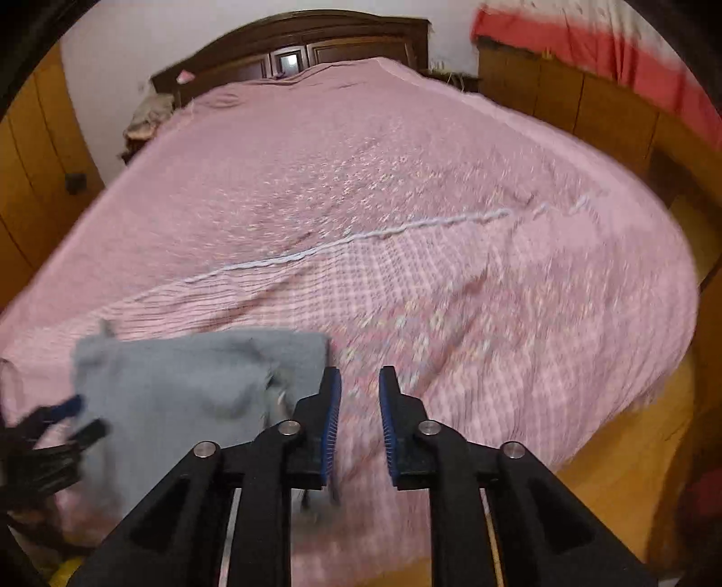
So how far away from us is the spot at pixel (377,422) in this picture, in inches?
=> 6.1 in
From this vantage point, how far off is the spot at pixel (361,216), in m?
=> 0.268 m
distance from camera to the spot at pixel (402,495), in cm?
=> 13.3 cm
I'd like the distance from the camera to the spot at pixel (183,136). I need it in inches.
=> 30.4 in
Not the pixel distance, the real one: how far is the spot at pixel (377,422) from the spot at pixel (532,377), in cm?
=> 11.1 cm
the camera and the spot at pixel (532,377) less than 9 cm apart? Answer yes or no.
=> No
